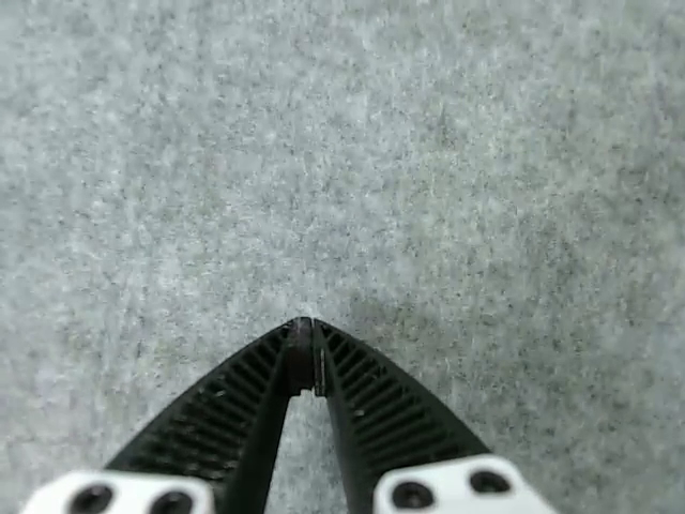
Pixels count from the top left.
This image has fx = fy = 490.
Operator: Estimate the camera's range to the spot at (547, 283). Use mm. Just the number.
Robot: 133
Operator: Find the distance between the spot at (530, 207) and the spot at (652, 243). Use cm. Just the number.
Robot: 3.3
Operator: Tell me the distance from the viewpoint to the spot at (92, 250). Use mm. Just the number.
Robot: 149
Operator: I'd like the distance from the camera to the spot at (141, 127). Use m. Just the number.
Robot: 0.154
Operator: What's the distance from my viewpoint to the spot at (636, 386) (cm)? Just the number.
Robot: 12.6
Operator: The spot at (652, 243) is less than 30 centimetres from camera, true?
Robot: yes
